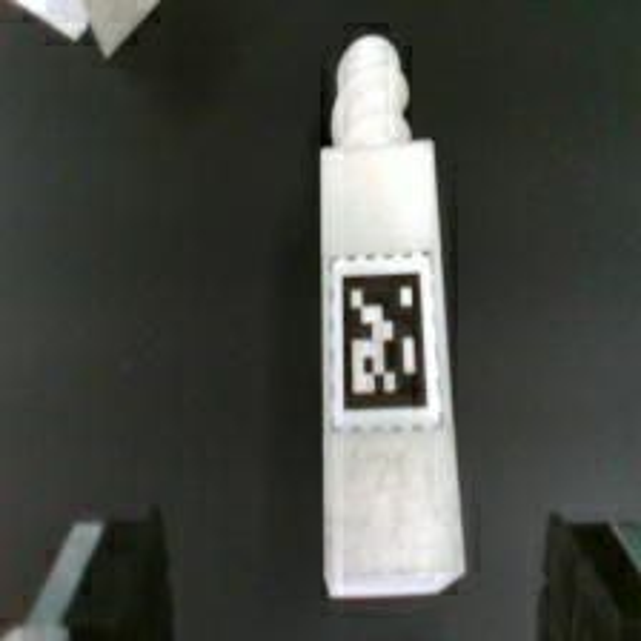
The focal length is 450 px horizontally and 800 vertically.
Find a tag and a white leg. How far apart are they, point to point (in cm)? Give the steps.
Tag: at (384, 339), depth ≈ 10.5 cm
White leg: at (382, 201), depth ≈ 11.6 cm
Offset in the image plane ≈ 2.0 cm
Depth offset = 11.6 − 10.5 = 1.1 cm
Straight-line distance = √(offset in the image plane² + depth offset²) = √(2.0² + 1.1²) = 2.3 cm
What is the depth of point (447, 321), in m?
0.143
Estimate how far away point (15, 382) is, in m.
0.142
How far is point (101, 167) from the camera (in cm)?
15.9
